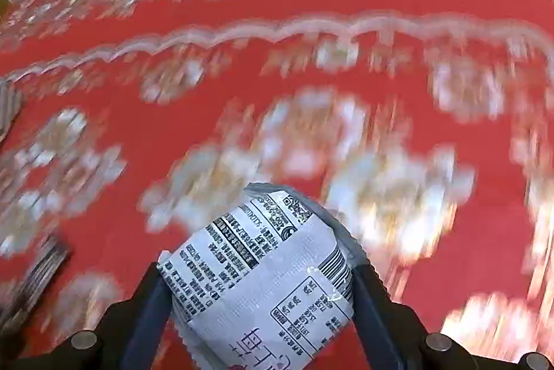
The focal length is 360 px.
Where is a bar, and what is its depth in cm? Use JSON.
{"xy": [39, 277], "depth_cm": 18.7}
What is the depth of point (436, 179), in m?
0.162
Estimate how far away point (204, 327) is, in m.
0.099
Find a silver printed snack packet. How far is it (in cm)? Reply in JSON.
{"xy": [264, 289], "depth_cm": 10.2}
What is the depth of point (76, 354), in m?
0.066
